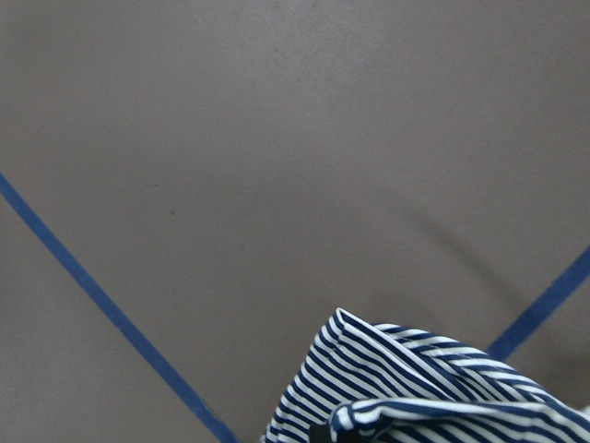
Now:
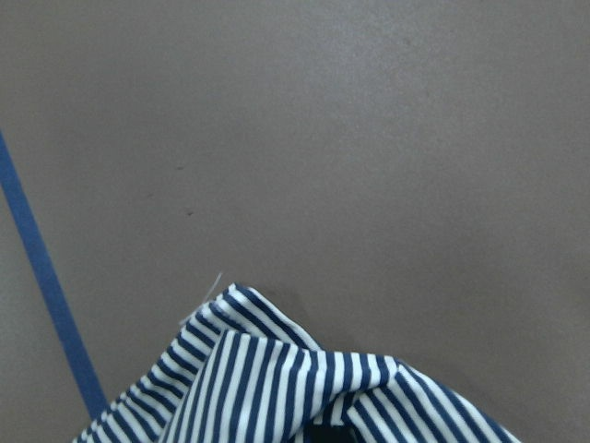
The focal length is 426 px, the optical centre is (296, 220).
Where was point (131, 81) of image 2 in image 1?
[103, 137]
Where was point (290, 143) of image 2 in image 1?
[224, 142]
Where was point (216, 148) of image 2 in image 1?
[175, 163]
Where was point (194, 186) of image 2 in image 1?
[169, 194]
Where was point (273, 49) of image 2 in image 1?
[191, 82]
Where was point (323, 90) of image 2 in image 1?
[233, 99]
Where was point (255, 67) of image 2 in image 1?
[184, 99]
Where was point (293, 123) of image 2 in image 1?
[221, 128]
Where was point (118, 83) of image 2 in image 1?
[94, 141]
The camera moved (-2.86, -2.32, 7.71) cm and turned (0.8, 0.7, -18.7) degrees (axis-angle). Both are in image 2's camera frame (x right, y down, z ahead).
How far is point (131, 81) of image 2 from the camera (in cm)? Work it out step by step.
In image 1: (103, 137)
Lens distortion: small
With the camera's turn undone = (103, 137) rotated by (-0.8, -0.7, 18.7) degrees = (133, 84)
Disparity in y = 84 - 81 = 3 px, too small to triangulate
Depth by eye: about 20.8 cm
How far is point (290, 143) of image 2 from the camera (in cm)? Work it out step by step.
In image 1: (224, 142)
Lens distortion: small
With the camera's turn undone = (224, 142) rotated by (-0.8, -0.7, 18.7) degrees = (247, 128)
Disparity in x = 247 - 290 = -43 px
Pixels from centre = 247 - 296 = -49 px
Depth = (focal length * move right - pixels from centre * move ahead) / disparity = (426 * (-2.86) - (-49) * 7.71) / (-43) = (-1218.36 - (-377.79)) / (-43) = -840.57 / (-43) = 19.5 cm
